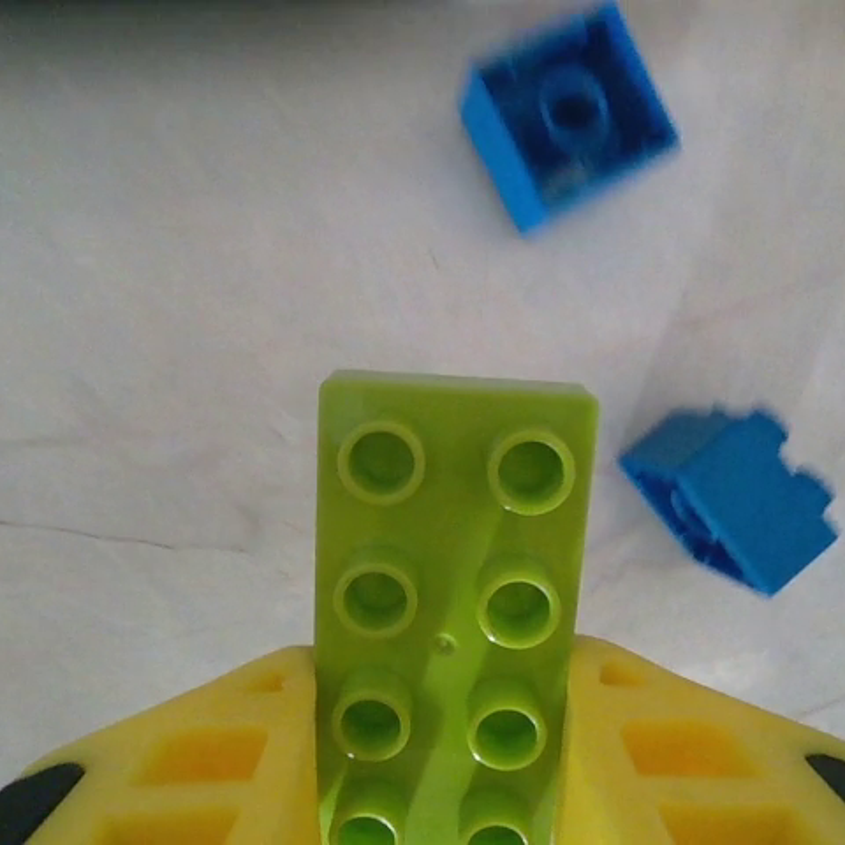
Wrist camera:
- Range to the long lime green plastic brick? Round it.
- Approx. 8cm.
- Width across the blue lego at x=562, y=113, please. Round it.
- Approx. 4cm.
